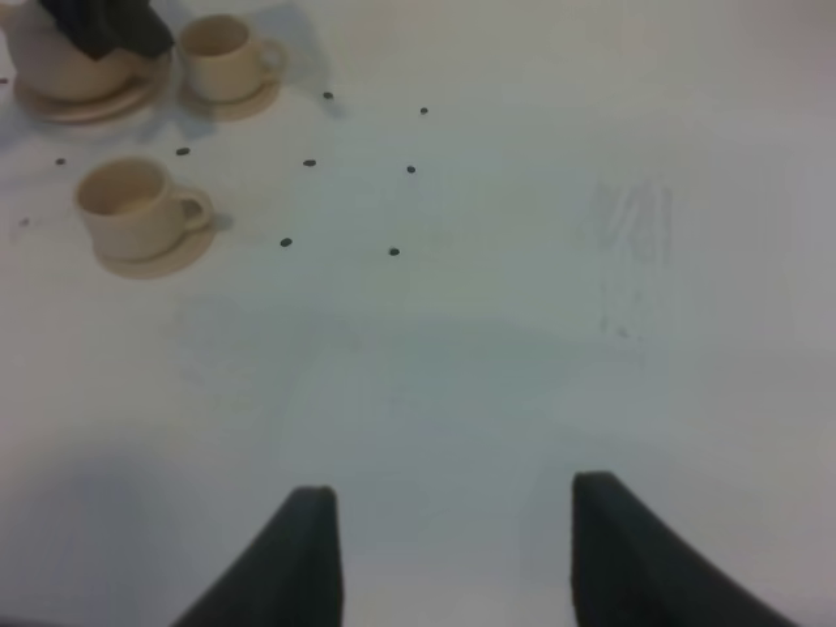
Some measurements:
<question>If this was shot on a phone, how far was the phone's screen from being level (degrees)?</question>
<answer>Approximately 38 deg.</answer>
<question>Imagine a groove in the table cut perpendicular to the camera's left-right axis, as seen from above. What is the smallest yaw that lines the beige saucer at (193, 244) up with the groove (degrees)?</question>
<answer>Approximately 68 deg.</answer>
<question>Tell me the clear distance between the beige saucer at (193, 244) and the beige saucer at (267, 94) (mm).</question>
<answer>Approximately 101 millimeters.</answer>
